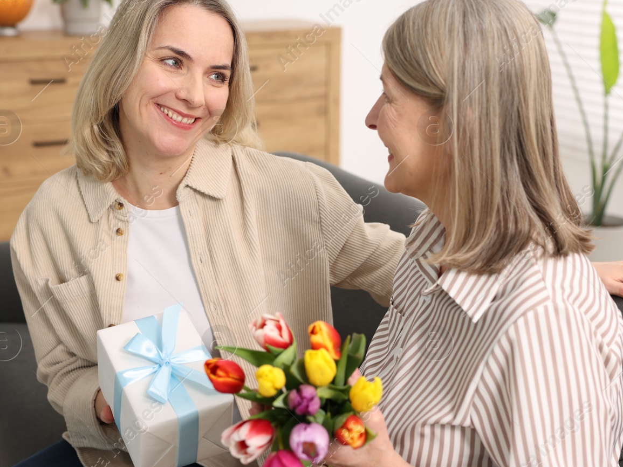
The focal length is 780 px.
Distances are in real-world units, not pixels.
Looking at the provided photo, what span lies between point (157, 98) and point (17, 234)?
42cm

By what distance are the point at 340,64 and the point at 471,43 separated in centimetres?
349

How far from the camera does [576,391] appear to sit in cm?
98

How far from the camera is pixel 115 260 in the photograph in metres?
1.59

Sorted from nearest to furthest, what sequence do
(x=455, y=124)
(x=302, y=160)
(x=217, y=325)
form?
(x=455, y=124)
(x=217, y=325)
(x=302, y=160)

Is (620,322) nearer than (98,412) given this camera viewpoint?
Yes

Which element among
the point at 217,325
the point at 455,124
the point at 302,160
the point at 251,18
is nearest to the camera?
the point at 455,124

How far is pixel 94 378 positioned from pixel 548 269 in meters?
0.96

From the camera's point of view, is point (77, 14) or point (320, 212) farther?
point (77, 14)

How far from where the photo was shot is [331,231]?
1.65 meters

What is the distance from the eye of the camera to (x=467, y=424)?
1.07m

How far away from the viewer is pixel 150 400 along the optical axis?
4.25ft

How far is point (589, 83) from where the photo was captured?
466 cm

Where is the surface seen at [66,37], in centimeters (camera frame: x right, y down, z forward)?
(-119, -95, 381)

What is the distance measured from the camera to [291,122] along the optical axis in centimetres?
443

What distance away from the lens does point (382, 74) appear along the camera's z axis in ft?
3.85

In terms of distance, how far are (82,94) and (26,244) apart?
34cm

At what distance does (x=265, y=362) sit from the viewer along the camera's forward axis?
960 millimetres

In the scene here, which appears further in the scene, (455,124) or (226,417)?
(226,417)

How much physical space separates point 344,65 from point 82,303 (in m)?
3.86

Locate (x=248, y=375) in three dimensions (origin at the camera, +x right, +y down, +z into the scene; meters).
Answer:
(-0.13, 0.29, 1.59)

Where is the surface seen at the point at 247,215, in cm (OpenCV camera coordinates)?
(-14, -4, 166)

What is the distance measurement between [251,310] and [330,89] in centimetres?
302
